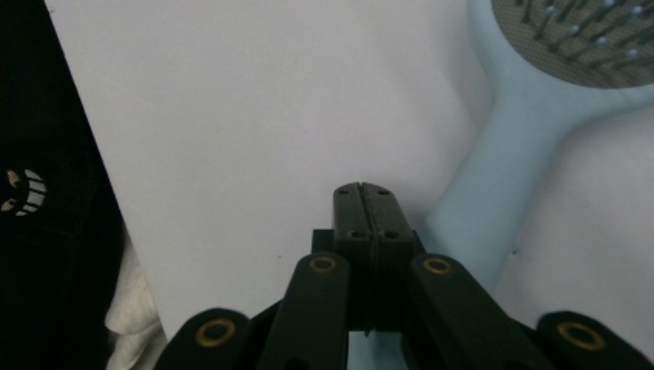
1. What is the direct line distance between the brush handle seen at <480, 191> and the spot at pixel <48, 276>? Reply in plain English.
About 7.9 inches apart.
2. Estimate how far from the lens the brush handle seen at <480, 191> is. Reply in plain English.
That's 4.0 inches.
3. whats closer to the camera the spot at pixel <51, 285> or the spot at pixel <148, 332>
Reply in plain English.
The spot at pixel <51, 285> is closer to the camera.
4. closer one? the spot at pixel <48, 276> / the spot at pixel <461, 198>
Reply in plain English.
That's the spot at pixel <461, 198>.
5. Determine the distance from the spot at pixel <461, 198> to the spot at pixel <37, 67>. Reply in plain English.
That's roughly 8.8 inches.
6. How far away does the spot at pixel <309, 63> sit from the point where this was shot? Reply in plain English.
5.2 inches, roughly.
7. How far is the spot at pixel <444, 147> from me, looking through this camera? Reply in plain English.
4.5 inches from the camera.
